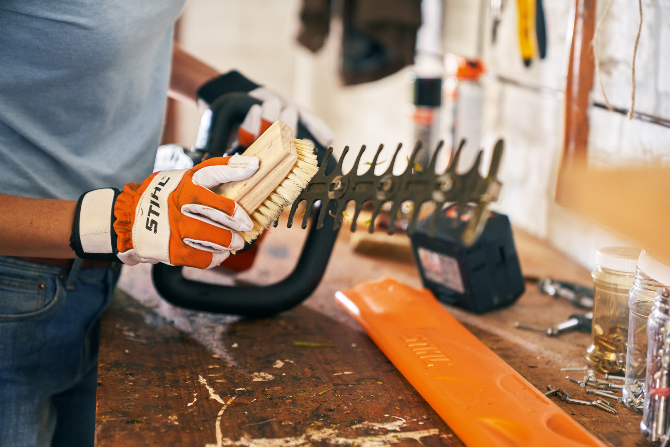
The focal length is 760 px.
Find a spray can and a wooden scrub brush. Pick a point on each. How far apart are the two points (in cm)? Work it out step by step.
Spray can: pixel (464, 104), depth ~ 165.3 cm
Wooden scrub brush: pixel (273, 177), depth ~ 89.8 cm
Difference in the image plane ~ 41.0 cm
Depth difference = 165.3 - 89.8 = 75.5 cm
Distance = sqrt(difference in the image plane**2 + depth difference**2) = sqrt(41.0**2 + 75.5**2) = 85.9 cm
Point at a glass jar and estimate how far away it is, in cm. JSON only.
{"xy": [611, 307], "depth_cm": 95.7}
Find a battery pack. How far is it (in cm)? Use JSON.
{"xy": [470, 264], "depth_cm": 110.1}
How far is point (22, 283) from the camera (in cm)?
101.6
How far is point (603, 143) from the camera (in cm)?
121.0
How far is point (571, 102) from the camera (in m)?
1.161
